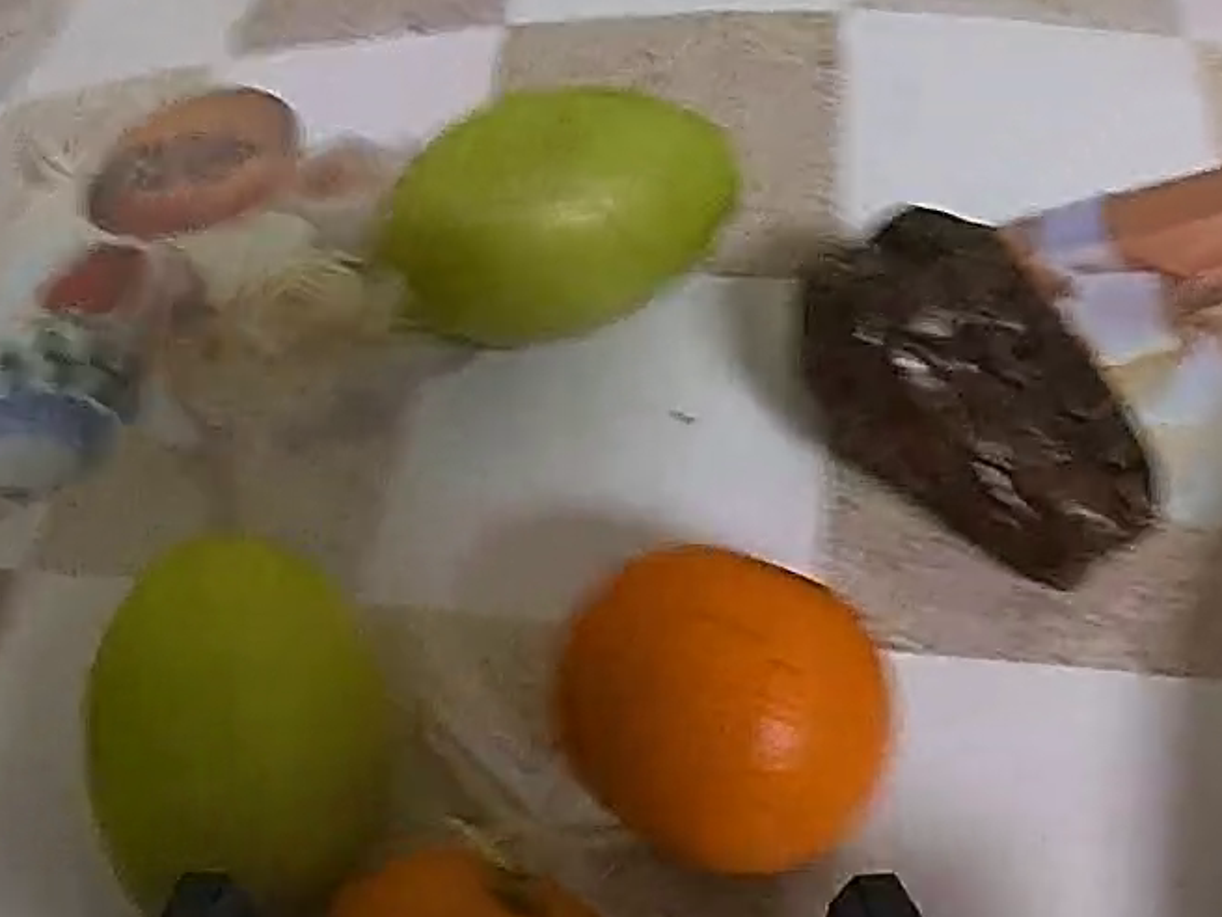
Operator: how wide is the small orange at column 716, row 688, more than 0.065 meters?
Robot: no
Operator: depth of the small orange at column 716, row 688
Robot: 11 centimeters
